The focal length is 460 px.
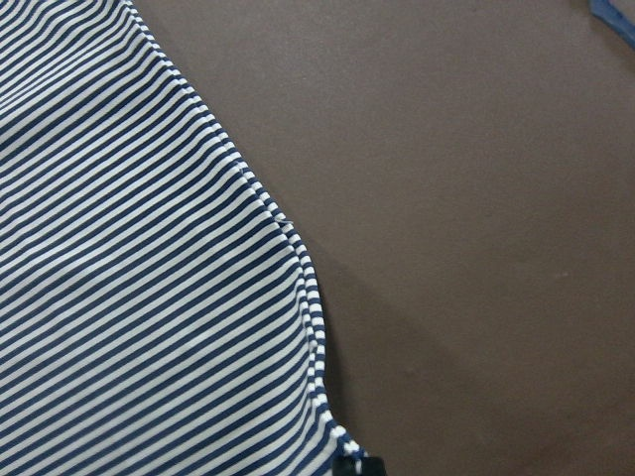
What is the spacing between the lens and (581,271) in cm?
19.2

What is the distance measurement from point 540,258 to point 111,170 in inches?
8.20

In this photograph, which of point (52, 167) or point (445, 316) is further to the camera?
point (52, 167)

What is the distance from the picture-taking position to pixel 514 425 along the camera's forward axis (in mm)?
186

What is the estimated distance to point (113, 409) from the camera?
211 mm

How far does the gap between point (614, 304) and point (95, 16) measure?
0.294 m

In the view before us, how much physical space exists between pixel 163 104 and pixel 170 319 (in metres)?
0.109

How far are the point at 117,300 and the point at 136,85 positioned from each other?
0.111m

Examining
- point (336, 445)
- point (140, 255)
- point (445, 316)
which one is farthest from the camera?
point (140, 255)

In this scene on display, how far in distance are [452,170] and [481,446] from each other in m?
0.118

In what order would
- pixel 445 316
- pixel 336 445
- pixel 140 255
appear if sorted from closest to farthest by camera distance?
pixel 336 445 < pixel 445 316 < pixel 140 255

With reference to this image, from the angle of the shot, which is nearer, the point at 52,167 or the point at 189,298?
the point at 189,298

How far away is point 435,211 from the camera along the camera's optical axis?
0.206 m

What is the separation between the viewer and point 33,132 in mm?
243

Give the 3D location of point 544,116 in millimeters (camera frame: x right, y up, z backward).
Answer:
(101, 54, -205)

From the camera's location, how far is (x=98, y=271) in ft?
0.737

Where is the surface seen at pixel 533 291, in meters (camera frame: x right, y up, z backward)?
(0.091, -0.023, -0.194)

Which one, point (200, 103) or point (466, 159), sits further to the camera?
point (200, 103)

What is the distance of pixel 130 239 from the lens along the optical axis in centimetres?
22.6

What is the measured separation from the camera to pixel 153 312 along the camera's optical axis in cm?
21.7

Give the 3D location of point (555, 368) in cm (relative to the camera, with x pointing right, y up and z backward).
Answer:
(9.7, -5.4, -18.8)

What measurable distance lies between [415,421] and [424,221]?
8.6 centimetres

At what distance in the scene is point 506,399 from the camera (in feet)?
0.618
